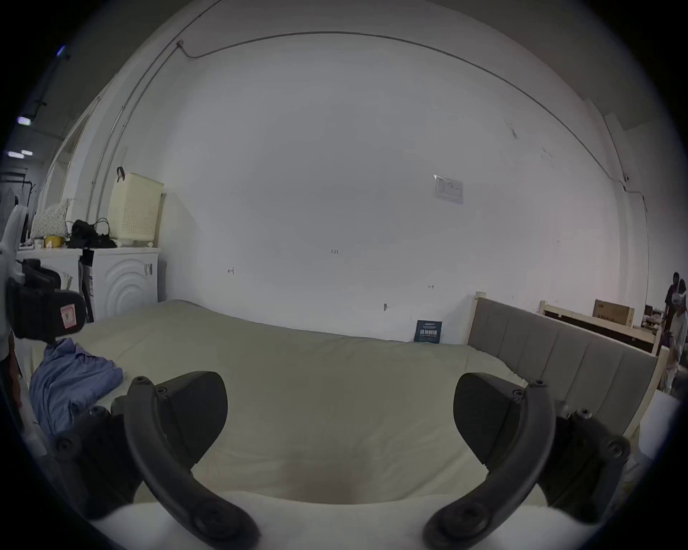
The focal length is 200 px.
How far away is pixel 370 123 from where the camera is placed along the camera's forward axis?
3.598 ft

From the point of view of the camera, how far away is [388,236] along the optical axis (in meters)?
1.148

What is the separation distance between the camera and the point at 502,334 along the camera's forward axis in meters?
0.799

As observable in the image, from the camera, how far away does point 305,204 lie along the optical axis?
1.137 m

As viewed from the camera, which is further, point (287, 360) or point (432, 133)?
point (432, 133)

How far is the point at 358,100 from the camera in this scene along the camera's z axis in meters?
1.080

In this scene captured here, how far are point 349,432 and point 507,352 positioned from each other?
0.825 meters

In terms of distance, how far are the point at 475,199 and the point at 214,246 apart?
176.8 cm

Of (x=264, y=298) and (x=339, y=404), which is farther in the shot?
(x=264, y=298)

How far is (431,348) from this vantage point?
3.321 ft

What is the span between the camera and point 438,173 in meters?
1.121

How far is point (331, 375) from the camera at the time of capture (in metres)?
0.670

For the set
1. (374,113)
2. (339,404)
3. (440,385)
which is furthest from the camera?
(374,113)

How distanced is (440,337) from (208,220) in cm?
171.7

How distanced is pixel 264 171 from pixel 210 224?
49.9 centimetres

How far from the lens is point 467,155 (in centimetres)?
110.5

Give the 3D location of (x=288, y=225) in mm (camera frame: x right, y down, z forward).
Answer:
(-328, -294, 1144)

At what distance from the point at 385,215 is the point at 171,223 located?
1543 millimetres

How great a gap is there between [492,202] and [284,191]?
55.17 inches

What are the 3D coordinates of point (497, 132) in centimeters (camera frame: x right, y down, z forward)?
(125.9, -117.9, 107.6)

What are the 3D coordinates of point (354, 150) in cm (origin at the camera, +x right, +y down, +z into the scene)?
(6.7, -77.9, 111.3)

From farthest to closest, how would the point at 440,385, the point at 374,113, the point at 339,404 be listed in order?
the point at 374,113 > the point at 440,385 > the point at 339,404
